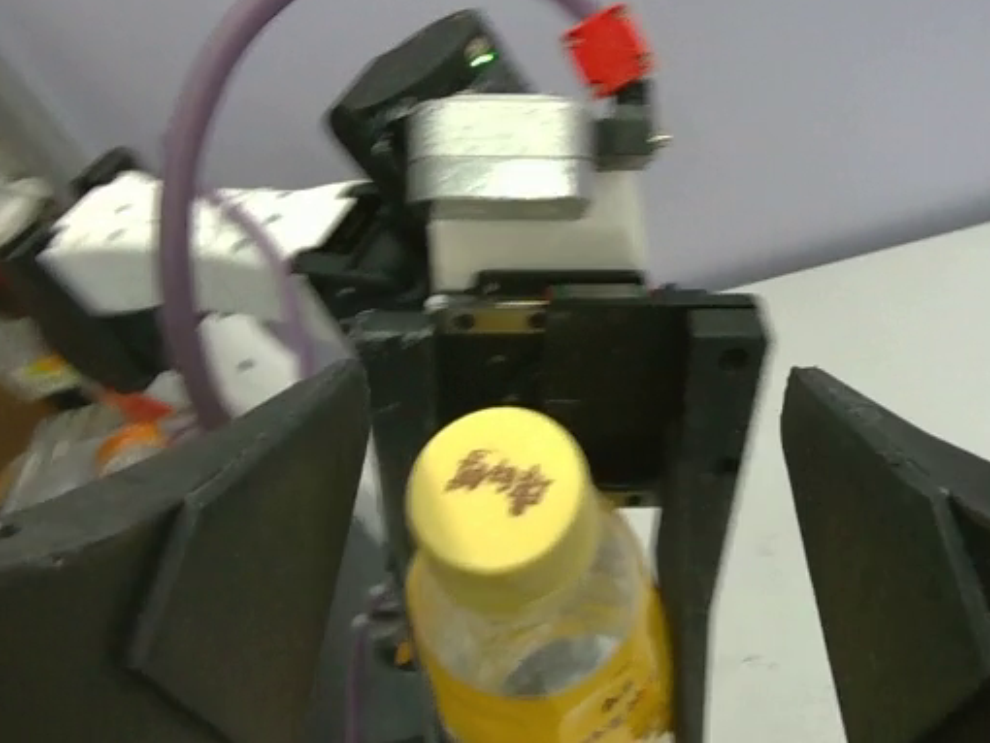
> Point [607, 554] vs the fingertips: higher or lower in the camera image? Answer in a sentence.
In the camera image, point [607, 554] appears lower than the fingertips.
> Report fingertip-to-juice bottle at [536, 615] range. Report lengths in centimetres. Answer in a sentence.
I'd put it at 4.2 centimeters.
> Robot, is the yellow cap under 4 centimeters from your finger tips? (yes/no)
Yes.
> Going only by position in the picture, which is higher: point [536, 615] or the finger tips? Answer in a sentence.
The finger tips are higher in the picture.
